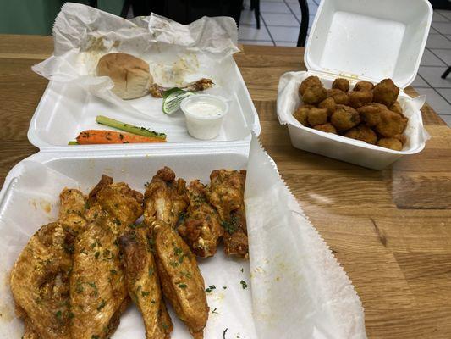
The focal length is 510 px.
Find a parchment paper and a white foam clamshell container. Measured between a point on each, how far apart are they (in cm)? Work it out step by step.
Parchment paper: pixel (144, 43), depth ~ 59.7 cm
White foam clamshell container: pixel (85, 108), depth ~ 52.6 cm
Offset across the image ~ 9.7 cm
Depth offset = 59.7 - 52.6 = 7.1 cm
Distance = sqrt(offset across the image**2 + depth offset**2) = sqrt(9.7**2 + 7.1**2) = 12.0 cm
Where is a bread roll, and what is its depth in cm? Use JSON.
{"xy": [126, 75], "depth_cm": 54.0}
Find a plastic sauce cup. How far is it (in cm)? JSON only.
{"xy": [204, 115], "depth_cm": 49.5}
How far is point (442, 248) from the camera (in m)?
0.398
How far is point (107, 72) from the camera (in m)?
0.547
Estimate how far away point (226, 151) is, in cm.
42.9
